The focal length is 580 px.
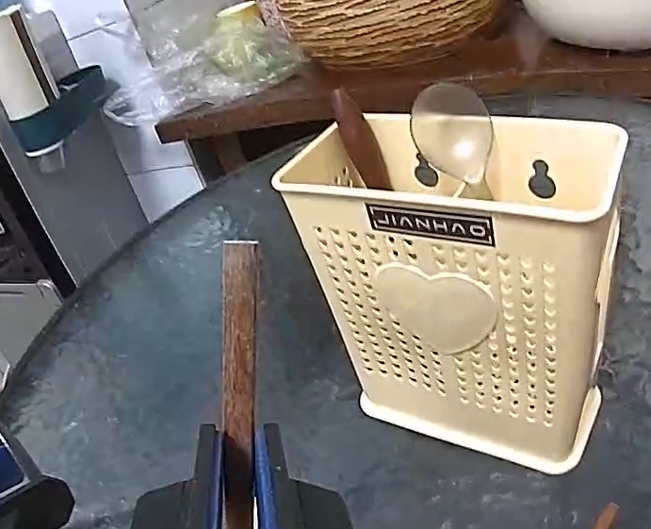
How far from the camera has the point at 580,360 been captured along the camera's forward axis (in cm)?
22.2

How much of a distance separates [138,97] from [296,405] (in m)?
0.721

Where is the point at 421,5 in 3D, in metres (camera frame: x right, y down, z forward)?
(0.140, -0.351, 0.731)

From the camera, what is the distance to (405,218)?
22.2cm

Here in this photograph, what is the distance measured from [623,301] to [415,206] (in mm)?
221

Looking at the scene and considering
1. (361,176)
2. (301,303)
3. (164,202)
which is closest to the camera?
(361,176)

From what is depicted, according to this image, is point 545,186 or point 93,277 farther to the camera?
point 93,277

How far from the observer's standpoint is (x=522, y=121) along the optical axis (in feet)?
0.796

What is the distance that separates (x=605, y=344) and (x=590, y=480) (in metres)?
0.097

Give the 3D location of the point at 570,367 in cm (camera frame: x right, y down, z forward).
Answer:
(10.3, 4.1, 22.5)

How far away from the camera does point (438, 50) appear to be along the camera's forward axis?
79.1 cm

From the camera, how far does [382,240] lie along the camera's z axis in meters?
0.238

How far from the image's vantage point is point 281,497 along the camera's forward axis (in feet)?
0.306

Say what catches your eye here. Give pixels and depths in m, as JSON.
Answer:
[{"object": "cream utensil holder", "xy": [462, 305], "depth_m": 0.235}, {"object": "spoon", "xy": [452, 140], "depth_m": 0.247}, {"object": "brown chopstick", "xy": [240, 362], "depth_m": 0.135}, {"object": "dark wooden handle", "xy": [358, 140], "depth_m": 0.284}]

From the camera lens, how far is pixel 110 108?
89.6 cm

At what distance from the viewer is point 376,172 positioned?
0.293 metres

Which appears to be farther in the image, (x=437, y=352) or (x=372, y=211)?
(x=437, y=352)

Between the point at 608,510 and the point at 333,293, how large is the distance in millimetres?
178
